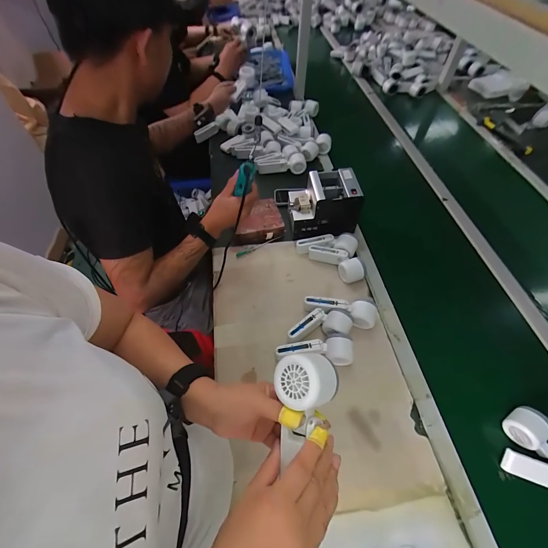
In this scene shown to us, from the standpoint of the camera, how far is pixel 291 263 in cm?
79.6

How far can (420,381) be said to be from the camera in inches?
24.44

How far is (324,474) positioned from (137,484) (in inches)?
6.66

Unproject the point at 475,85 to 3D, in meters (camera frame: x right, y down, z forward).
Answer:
(0.828, -0.777, 1.231)

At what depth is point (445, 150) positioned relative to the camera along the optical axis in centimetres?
166.3

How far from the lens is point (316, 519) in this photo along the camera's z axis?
261 mm

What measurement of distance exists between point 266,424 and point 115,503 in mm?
186

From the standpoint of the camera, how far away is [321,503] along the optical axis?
0.883 feet

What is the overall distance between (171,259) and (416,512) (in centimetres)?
65.4

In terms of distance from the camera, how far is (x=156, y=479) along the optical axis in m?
0.239

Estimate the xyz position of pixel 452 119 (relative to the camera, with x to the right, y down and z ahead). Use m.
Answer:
(0.888, -0.770, 1.489)

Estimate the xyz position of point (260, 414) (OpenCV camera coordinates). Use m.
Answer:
(-0.015, 0.156, 0.324)

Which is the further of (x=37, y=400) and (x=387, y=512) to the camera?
(x=387, y=512)

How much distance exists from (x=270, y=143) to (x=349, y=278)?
0.570 m

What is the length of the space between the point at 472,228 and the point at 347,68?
0.991 meters

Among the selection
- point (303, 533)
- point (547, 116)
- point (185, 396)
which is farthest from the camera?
point (547, 116)

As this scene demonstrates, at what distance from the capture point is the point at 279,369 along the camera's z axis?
0.327 metres

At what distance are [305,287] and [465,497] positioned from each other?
0.496m

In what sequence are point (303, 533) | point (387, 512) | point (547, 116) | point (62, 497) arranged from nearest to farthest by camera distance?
point (62, 497)
point (303, 533)
point (387, 512)
point (547, 116)

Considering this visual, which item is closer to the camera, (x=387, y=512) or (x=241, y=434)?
(x=241, y=434)

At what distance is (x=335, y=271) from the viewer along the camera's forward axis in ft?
2.518

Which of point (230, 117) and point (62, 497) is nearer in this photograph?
point (62, 497)

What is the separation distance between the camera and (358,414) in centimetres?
59.1
